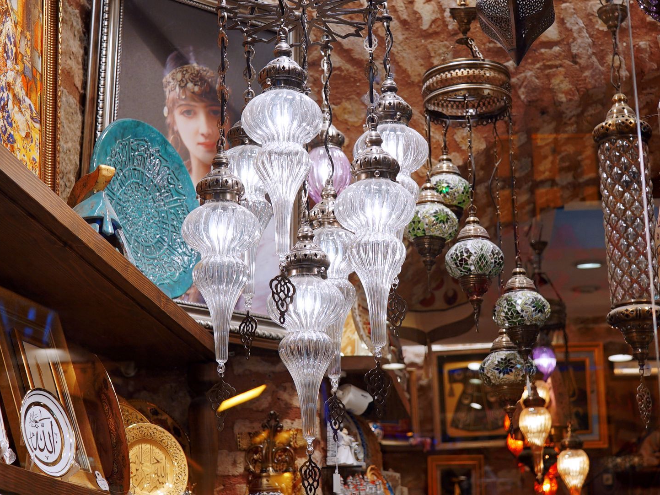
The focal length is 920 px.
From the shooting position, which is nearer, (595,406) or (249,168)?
(249,168)

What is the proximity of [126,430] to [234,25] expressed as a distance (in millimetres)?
1042

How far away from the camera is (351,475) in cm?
371

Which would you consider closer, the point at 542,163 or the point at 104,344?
the point at 104,344

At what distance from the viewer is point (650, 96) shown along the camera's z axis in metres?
4.31

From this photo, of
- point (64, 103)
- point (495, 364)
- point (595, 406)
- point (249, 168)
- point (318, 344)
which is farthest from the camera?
point (595, 406)

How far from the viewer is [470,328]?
5208 mm

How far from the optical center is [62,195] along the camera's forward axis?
2514 millimetres

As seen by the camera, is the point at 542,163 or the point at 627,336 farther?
the point at 542,163

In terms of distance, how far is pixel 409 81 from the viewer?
4.12 m

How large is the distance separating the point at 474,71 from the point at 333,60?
1.09 meters

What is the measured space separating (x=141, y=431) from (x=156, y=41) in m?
1.22

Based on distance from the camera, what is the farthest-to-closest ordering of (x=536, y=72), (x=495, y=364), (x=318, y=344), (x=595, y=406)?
(x=595, y=406)
(x=536, y=72)
(x=495, y=364)
(x=318, y=344)

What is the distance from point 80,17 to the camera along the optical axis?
2.70 m

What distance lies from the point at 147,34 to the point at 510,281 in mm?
1553

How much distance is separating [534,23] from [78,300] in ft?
3.85

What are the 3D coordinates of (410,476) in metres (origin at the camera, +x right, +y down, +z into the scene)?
(0.43, 1.23, 4.93)

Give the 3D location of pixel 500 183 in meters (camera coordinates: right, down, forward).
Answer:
(0.87, -0.33, 4.70)

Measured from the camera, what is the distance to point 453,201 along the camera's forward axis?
331 centimetres

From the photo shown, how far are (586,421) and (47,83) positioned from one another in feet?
12.3

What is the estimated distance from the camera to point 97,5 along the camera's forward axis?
107 inches

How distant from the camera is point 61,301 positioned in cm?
204

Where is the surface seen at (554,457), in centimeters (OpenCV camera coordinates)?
(123, 115, 503)
